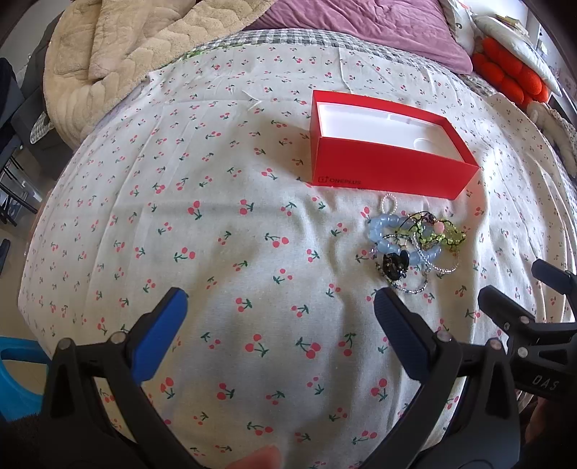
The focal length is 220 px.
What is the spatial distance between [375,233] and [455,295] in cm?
10.1

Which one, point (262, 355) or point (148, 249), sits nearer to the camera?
point (262, 355)

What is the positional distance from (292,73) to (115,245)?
378 mm

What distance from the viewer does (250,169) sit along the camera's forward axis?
19.7 cm

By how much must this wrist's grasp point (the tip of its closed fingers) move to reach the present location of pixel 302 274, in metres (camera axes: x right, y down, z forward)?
(0.018, 0.001, 0.036)

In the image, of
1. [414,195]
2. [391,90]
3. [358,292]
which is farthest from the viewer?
[391,90]

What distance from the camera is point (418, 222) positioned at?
0.180m

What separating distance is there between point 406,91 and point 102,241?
546 mm

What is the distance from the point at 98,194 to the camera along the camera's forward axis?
0.221m

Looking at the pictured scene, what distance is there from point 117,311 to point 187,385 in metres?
0.090

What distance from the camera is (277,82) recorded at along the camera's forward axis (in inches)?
11.40

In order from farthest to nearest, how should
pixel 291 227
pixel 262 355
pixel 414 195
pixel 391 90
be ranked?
pixel 391 90, pixel 414 195, pixel 291 227, pixel 262 355

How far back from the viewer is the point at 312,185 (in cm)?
20.9

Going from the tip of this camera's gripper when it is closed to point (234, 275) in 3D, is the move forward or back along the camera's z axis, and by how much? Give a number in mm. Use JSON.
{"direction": "forward", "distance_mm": 31}

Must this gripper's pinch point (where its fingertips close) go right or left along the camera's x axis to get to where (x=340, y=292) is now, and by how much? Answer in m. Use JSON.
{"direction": "right", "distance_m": 0.047}

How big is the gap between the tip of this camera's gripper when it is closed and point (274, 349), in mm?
50

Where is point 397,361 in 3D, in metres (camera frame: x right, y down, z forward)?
(0.088, 0.099, 0.125)

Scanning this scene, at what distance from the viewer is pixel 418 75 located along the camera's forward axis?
0.317 m

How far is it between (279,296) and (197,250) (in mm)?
78

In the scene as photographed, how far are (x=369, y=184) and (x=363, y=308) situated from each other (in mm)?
116

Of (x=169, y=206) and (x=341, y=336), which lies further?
(x=169, y=206)

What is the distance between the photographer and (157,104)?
31.6 cm

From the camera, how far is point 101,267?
0.170m

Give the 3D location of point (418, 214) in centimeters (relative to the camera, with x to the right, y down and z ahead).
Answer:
(14.0, -1.3, 19.2)

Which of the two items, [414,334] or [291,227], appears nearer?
[414,334]

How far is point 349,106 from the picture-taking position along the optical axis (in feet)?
0.699

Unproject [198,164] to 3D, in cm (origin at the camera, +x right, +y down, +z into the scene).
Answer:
(-8.5, -6.7, 21.9)
